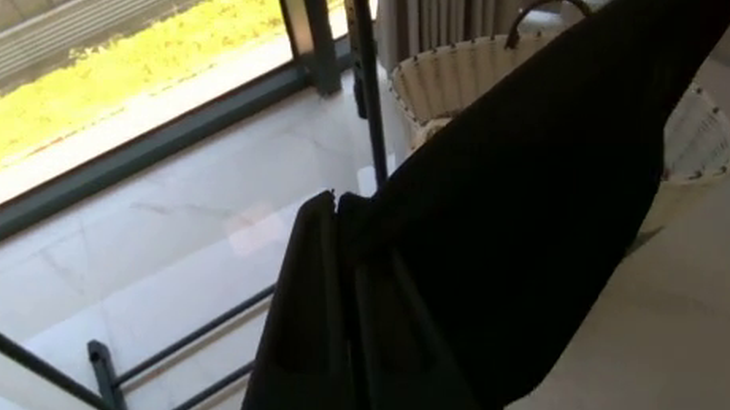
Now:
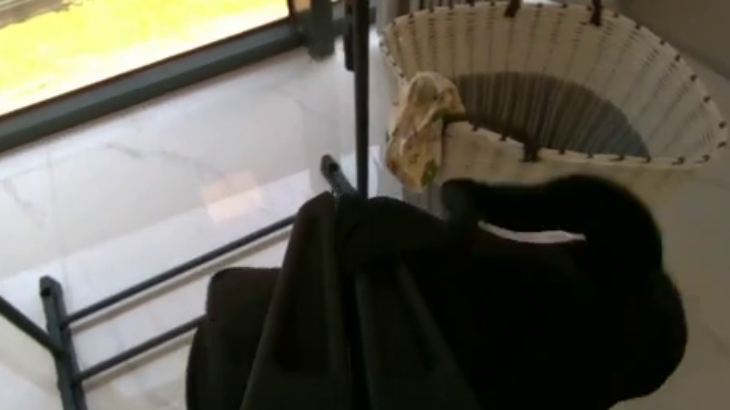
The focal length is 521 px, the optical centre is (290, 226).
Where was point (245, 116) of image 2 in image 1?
[263, 162]
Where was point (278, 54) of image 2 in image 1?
[287, 97]
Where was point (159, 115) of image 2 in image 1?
[180, 170]
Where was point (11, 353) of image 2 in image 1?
out of view
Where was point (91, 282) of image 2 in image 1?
[136, 341]
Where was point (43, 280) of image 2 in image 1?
[90, 345]
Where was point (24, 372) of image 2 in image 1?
out of view
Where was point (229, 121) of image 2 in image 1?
[248, 169]
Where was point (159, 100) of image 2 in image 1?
[179, 156]
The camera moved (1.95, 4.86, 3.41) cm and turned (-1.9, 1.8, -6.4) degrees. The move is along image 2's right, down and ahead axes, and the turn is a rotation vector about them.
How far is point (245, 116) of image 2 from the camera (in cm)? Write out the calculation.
In image 1: (263, 162)
Lens distortion: small
With the camera's turn undone = (263, 162) rotated by (1.9, -1.8, 6.4) degrees = (255, 141)
Shift in y = 141 − 116 = 25 px
Pixels from centre = 141 − 226 = -85 px
Depth = (focal length × move down − pixels from centre × move ahead) / shift = (521 × 4.86 − (-85) × 3.41) / 25 = (2532.06 − (-289.85)) / 25 = 2821.91 / 25 = 112.9 cm
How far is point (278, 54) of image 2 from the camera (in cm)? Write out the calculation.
In image 1: (287, 97)
Lens distortion: small
With the camera's turn undone = (287, 97) rotated by (1.9, -1.8, 6.4) degrees = (286, 78)
Shift in y = 78 − 54 = 24 px
Pixels from centre = 78 − 226 = -148 px
Depth = (focal length × move down − pixels from centre × move ahead) / shift = (521 × 4.86 − (-148) × 3.41) / 24 = (2532.06 − (-504.68)) / 24 = 3036.74 / 24 = 126.5 cm
